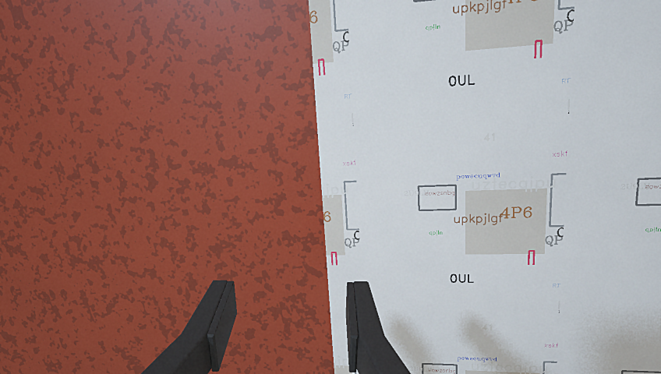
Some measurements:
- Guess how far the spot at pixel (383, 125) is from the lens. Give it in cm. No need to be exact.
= 19
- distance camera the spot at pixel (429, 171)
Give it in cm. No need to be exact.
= 19
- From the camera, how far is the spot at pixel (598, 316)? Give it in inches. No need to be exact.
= 7
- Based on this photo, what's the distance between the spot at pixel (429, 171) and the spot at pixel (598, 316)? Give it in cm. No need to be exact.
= 11
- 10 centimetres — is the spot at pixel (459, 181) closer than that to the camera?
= no
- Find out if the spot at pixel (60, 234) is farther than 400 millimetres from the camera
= no
